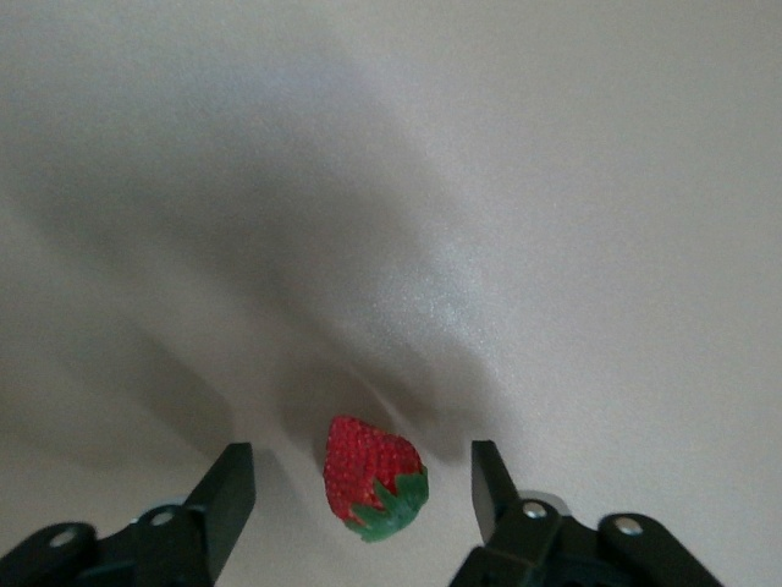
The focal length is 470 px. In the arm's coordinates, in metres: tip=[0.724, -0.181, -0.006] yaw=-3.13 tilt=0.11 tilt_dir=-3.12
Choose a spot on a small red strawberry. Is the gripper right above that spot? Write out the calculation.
Small red strawberry: at (375, 479)
Going straight down, the gripper lands at: (362, 467)
Error right in the picture ~ 0.002 m
Error up in the picture ~ 0.011 m, after correcting for the viewing angle (in raw pixels, the point is below the landing spot)
Picture right, in the arm's axes = (cos(yaw), sin(yaw)) = (cos(-3.13), sin(-3.13)) = (-1.000, -0.012)
Picture up, in the arm's axes = (-sin(yaw), cos(yaw)) = (0.012, -1.000)
Move = error right * picture right + error up * picture up = 0.002 * (-1.000, -0.012) + 0.011 * (0.012, -1.000) = (-0.002, -0.011) m
Goal = tip + move = (0.724, -0.181) + (-0.002, -0.011) = (0.722, -0.192) m
Distance to move = sqrt((-0.002)**2 + (-0.011)**2) = 0.011 m
Lined up (within 0.02 m)? 0.011 < 0.02, so yes
